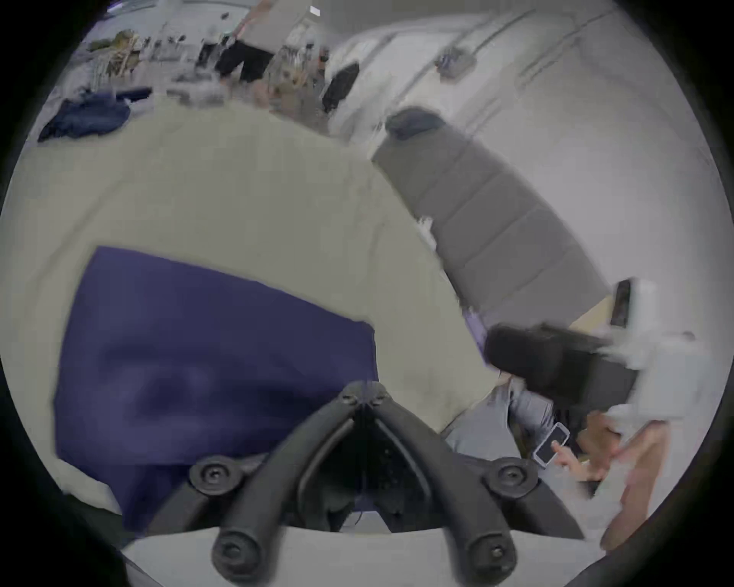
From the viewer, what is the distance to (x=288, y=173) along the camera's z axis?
0.451 m

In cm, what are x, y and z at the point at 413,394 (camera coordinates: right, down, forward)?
(7.0, 15.1, 30.2)

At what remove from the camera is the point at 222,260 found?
8.99 inches

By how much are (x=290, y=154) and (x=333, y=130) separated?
3330 millimetres

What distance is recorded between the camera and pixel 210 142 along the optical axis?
33.2cm

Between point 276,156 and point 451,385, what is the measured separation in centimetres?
67.8

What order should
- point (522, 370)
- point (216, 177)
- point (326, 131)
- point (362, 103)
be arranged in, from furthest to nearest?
point (326, 131) > point (362, 103) > point (216, 177) > point (522, 370)

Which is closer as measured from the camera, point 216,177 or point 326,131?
point 216,177

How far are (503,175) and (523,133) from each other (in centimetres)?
180.0

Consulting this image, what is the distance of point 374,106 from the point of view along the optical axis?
2137 mm

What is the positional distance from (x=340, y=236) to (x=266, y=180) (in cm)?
20.0

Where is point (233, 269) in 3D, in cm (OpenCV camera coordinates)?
(-16.3, -3.0, 23.3)

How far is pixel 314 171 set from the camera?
0.551 metres

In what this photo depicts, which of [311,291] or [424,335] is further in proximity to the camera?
[424,335]

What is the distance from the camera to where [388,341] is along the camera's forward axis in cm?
33.4

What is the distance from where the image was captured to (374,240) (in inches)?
19.95

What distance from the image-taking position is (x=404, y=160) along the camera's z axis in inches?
32.32

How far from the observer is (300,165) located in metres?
0.521

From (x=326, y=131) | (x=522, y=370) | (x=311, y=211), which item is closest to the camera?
(x=522, y=370)

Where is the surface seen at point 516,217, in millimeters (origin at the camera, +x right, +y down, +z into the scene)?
(424, -218, 499)

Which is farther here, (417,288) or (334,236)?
(417,288)

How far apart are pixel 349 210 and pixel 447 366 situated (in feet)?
1.393

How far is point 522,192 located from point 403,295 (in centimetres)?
48.5
